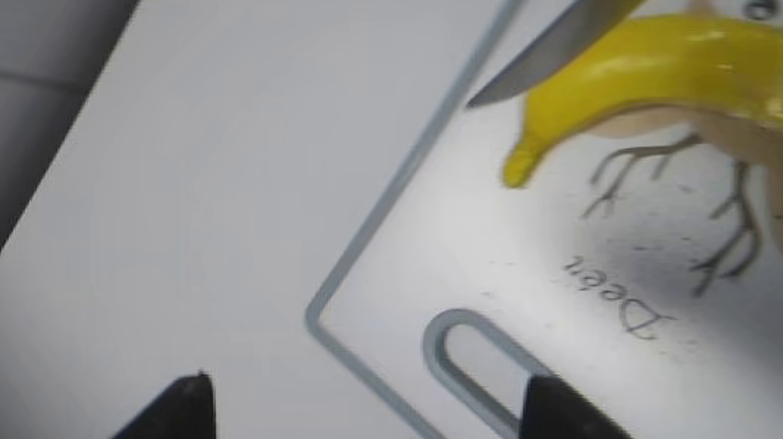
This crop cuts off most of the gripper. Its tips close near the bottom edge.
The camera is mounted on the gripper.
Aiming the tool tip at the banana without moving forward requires 130 mm right and 40 mm up.
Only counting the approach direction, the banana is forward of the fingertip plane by 171 mm.
